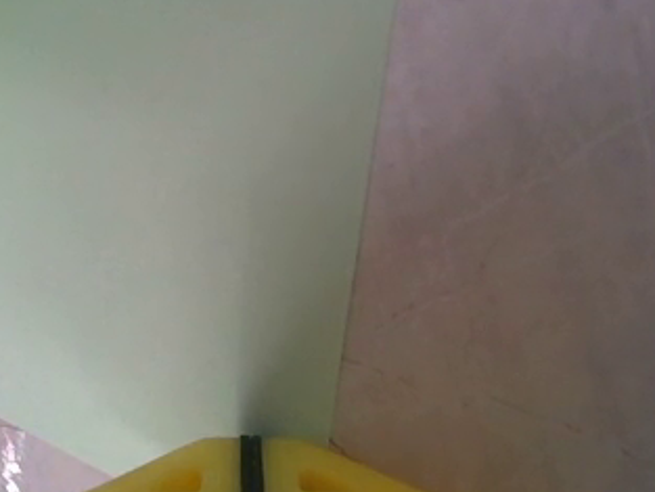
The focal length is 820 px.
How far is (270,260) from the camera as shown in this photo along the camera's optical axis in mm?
83

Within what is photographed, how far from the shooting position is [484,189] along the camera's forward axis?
0.071 meters

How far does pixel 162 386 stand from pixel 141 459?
0.043 ft

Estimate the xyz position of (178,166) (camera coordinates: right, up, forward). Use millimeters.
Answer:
(-15, 8, 84)

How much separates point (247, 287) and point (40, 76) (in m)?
0.032

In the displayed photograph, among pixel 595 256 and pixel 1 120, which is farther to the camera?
pixel 1 120

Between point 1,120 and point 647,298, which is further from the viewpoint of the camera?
point 1,120

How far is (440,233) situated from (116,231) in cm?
3.7

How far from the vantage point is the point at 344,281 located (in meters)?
0.081

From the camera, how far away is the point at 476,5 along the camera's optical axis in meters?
0.065

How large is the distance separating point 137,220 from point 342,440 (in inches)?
1.26

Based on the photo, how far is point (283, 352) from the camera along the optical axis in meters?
0.088

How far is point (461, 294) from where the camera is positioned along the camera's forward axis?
0.076 meters

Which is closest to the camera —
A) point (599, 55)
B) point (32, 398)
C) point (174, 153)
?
point (599, 55)

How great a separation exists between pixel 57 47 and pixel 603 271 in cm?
5.8

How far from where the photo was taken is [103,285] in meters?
0.095

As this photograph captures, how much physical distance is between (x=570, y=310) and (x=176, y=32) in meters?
0.044

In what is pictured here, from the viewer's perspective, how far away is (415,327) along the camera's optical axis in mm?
79

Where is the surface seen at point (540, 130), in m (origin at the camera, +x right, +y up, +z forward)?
(0.017, 0.009, 0.067)

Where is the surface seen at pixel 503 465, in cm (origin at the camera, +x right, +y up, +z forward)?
(1.6, -2.1, 8.2)

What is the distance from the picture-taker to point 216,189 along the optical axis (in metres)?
0.083

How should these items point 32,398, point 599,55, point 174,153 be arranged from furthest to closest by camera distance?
point 32,398 → point 174,153 → point 599,55
